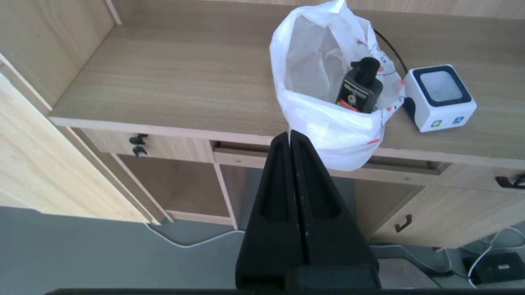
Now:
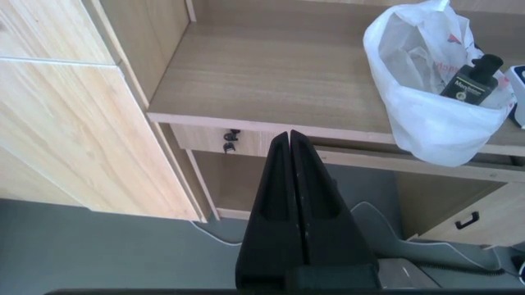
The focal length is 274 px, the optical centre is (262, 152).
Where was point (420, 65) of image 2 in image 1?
[332, 67]
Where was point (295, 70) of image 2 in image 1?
[207, 73]
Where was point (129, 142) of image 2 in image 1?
[46, 146]
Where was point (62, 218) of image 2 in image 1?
[17, 220]
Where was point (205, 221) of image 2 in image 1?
[158, 223]
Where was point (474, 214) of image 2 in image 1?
[407, 217]
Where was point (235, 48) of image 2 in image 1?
[153, 51]
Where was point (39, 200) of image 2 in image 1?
out of view
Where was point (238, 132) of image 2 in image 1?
[145, 136]
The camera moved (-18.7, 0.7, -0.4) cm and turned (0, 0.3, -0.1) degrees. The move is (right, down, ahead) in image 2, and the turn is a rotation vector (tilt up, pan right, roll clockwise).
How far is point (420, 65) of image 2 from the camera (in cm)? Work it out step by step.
Same point in image 1: (332, 67)
Lens distortion: small
Corrected for the turn = (332, 67) rotated by (0, -0.3, 0.1) degrees = (331, 67)
Shift in x = 331 - 420 = -89 px
Pixels from centre = 331 - 262 = 69 px
Depth = (focal length · move right - pixels from centre · move ahead) / shift = (274 · (-18.7) - 69 · (-0.4)) / (-89) = (-5123.8 - (-27.6)) / (-89) = -5096.2 / (-89) = 57.3 cm
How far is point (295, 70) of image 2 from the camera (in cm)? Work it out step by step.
Same point in image 1: (207, 73)
Lens distortion: small
Corrected for the turn = (207, 73) rotated by (0, -0.3, 0.1) degrees = (206, 73)
Shift in x = 206 - 295 = -89 px
Pixels from centre = 206 - 262 = -56 px
Depth = (focal length · move right - pixels from centre · move ahead) / shift = (274 · (-18.7) - (-56) · (-0.4)) / (-89) = (-5123.8 - 22.4) / (-89) = -5146.2 / (-89) = 57.8 cm
